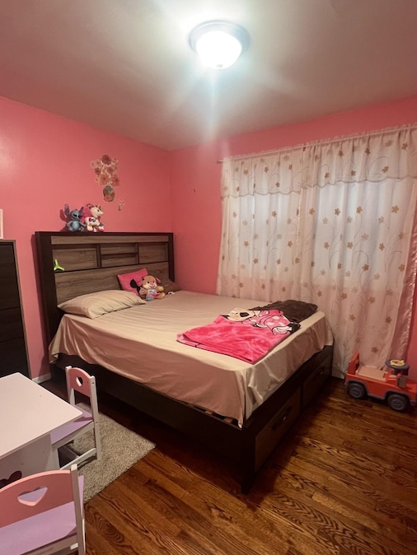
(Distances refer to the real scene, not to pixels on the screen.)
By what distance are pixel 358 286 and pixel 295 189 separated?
1.13 m

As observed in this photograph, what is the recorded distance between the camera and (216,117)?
9.31ft

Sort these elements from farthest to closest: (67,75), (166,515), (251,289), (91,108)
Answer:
(251,289), (91,108), (67,75), (166,515)

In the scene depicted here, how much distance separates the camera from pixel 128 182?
358 centimetres

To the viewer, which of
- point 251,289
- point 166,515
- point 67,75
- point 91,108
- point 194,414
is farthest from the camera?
point 251,289

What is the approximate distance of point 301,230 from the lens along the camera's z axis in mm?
2918

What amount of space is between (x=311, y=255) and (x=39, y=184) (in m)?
2.66

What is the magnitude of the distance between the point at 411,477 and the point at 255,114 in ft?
9.95

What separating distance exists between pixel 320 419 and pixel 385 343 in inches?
37.2

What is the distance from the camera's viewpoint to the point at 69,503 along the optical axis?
1284mm

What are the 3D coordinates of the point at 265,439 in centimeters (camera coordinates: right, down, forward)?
(35, 98, 173)

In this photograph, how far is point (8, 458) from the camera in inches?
52.0

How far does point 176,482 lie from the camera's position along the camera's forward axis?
5.64 ft

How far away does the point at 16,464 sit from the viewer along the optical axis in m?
1.34

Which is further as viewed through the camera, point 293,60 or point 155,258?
point 155,258

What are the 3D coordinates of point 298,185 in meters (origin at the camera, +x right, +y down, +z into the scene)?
(0.91, -0.91, 2.91)

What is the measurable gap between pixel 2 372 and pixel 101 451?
1.02 meters

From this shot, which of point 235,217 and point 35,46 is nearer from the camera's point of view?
point 35,46

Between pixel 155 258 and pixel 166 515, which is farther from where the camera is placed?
pixel 155 258

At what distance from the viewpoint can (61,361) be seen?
112 inches

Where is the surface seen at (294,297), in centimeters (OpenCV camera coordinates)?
(92, 22, 304)

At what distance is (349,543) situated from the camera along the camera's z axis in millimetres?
1330

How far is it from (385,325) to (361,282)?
0.44 meters
